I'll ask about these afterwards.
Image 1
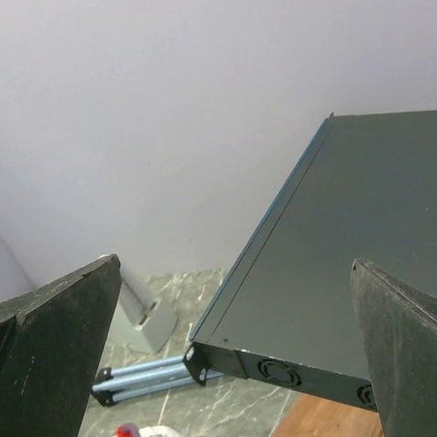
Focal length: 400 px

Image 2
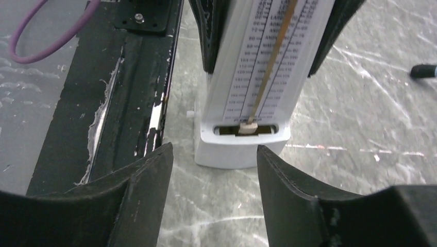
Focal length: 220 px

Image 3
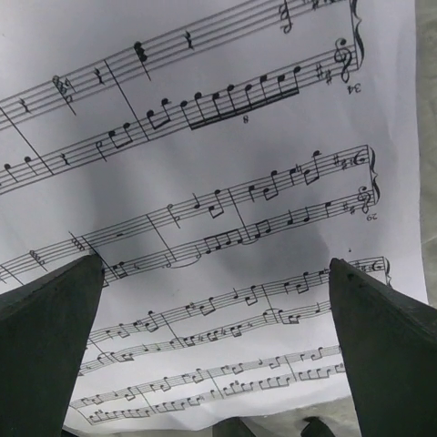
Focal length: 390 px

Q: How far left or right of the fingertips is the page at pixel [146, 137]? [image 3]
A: Something like 0.019 meters to the left.
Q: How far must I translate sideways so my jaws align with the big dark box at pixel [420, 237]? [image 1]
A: It comes to 0.164 meters to the right.
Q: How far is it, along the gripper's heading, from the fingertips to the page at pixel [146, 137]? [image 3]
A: Approximately 0.013 meters.
